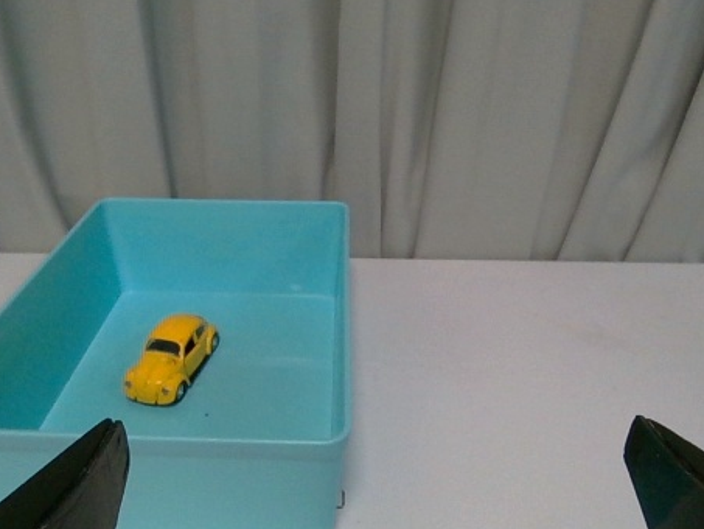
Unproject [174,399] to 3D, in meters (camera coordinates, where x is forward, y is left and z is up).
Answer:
(0.454, 0.133, -0.101)

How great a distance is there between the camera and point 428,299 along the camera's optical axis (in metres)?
0.643

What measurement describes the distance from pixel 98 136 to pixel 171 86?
86mm

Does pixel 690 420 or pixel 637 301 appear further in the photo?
pixel 637 301

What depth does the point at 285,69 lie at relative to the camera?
1.884 ft

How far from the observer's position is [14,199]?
0.633 metres

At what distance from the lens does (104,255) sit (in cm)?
57.2

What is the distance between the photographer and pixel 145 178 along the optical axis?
2.002 feet

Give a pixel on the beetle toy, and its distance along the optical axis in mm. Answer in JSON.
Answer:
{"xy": [170, 357], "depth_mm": 461}

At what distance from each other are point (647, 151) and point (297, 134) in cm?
34.6

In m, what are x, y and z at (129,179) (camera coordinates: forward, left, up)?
(0.611, 0.222, 0.085)

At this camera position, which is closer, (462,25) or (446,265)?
(462,25)

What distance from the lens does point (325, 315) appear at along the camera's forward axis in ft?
1.964

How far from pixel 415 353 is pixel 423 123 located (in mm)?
225

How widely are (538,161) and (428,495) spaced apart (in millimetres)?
357

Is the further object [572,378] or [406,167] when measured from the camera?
[406,167]

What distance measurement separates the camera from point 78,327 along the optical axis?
506 millimetres

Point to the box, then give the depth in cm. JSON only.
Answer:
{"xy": [205, 495], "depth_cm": 33.5}

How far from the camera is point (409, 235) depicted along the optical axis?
2.265 feet
